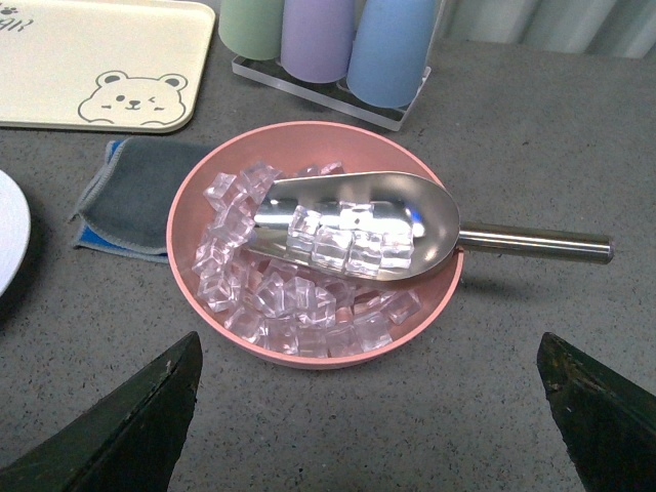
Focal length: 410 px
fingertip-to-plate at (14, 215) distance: 352 mm
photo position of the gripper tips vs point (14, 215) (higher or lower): lower
